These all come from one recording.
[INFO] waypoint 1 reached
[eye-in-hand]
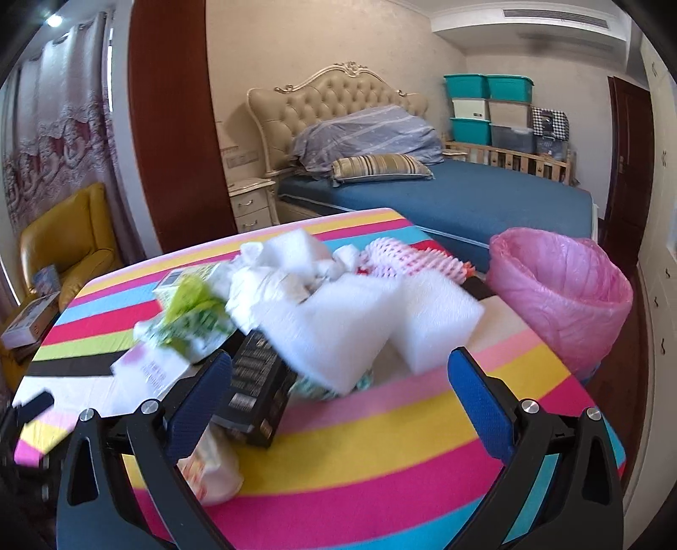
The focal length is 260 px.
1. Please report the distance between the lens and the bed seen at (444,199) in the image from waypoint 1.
approximately 100.3 centimeters
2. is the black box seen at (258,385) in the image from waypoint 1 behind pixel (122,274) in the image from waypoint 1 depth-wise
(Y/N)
N
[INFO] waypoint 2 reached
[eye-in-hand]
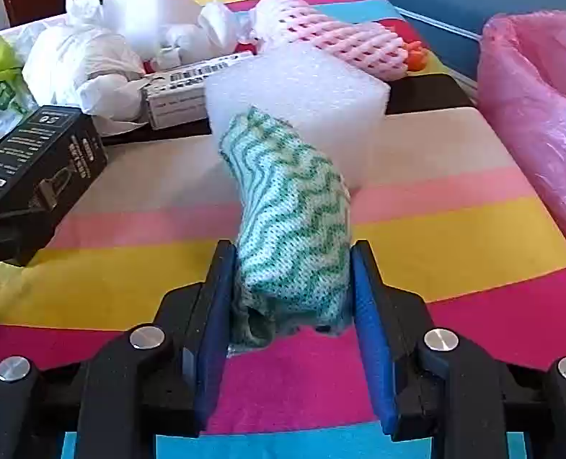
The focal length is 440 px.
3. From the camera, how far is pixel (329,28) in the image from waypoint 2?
approximately 23.7 centimeters
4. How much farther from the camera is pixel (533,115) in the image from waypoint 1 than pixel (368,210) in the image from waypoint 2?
169.2 centimeters
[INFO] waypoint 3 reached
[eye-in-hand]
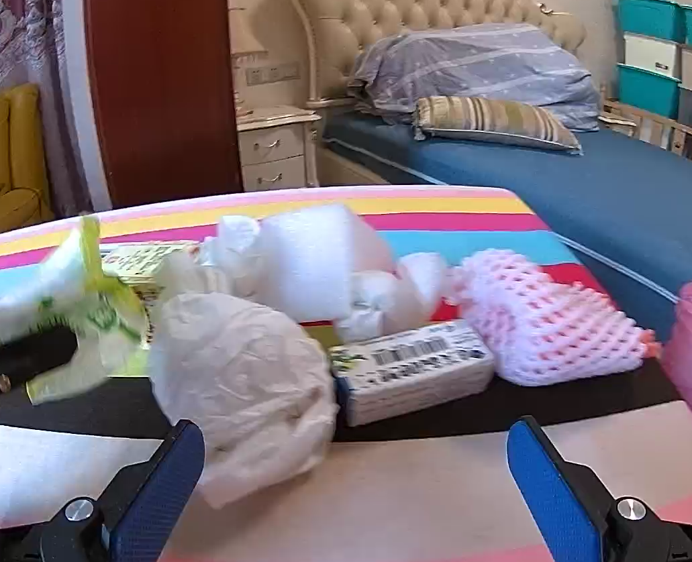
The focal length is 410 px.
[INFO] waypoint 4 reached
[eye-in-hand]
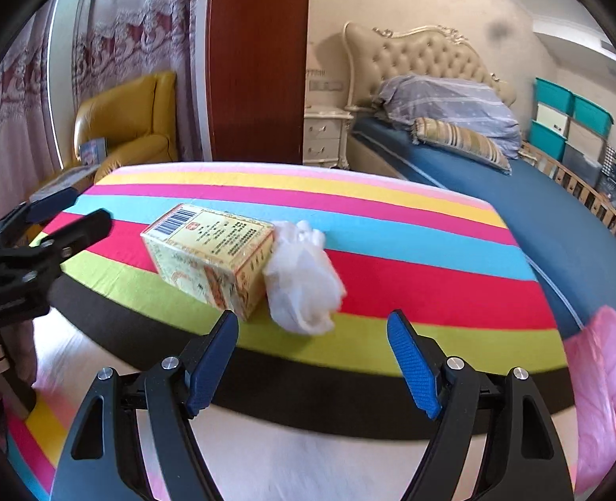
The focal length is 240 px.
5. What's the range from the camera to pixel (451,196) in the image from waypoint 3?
approximately 44.4 centimeters
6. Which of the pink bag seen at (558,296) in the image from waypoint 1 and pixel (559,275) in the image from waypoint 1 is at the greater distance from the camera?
pixel (559,275) in the image from waypoint 1
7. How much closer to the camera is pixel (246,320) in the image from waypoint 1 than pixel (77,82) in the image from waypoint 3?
94.1 centimeters
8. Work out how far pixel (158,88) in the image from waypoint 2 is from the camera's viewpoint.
approximately 24.9 centimeters
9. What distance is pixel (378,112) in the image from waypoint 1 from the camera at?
approximately 175.4 centimeters
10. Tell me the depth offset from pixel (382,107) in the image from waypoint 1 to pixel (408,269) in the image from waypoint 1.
approximately -159.2 centimeters
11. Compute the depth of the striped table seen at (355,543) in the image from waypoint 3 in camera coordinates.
approximately 13.5 centimeters
